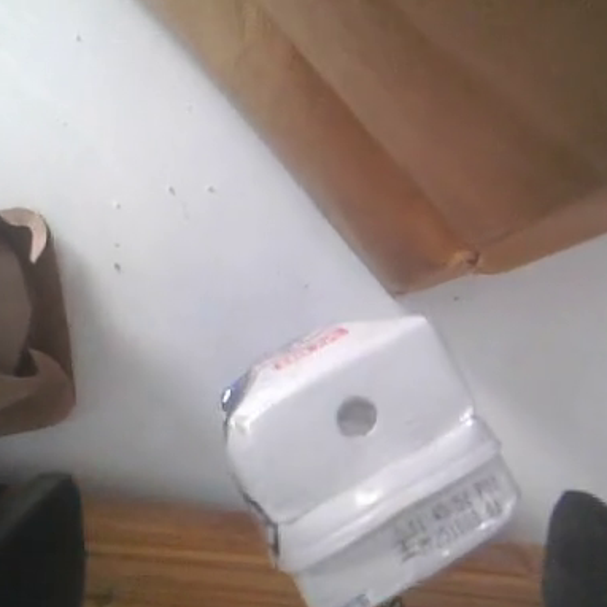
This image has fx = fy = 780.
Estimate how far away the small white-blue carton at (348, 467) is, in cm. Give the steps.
Physical size ≈ 4.4 cm
Opposite edges: (261, 516), (471, 400)
Size in the image = √((471 - 261)² + (516 - 400)²) = 240 px
Depth = focal length × physical size / size in the image = 780 × 4.4 / 240 = 14.3 cm
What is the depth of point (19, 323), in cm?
20.4
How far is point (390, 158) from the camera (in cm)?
17.4
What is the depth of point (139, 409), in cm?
24.1
